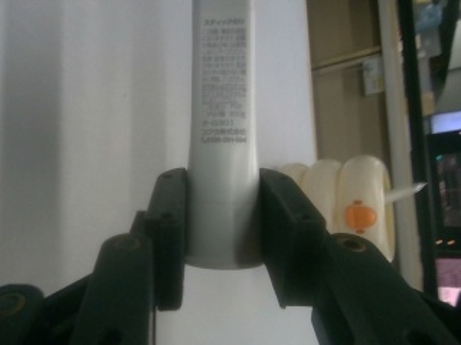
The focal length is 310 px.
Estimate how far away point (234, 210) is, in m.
0.08
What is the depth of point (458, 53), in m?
2.36
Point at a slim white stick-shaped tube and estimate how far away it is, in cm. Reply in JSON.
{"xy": [222, 243], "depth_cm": 7.8}
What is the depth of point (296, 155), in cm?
38.8
